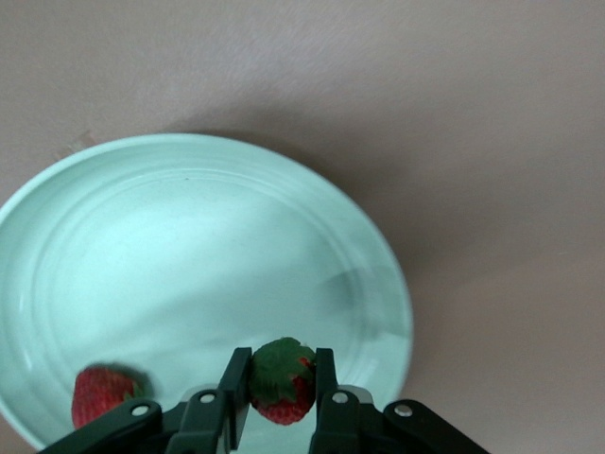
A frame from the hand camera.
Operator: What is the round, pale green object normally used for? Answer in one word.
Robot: Serving
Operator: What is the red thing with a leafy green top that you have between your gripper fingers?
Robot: It is a strawberry.
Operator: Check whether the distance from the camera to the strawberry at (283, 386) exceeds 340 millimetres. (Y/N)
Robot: N
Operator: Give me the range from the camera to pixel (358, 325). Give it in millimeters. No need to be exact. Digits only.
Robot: 188
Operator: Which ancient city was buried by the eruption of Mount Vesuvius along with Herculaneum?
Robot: Pompeii
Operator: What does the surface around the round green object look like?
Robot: It is a plain, smooth-looking surface in a dull beige-brown colour.
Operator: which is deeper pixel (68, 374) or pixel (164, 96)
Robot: pixel (68, 374)
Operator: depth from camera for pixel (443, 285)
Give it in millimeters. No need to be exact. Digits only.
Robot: 196
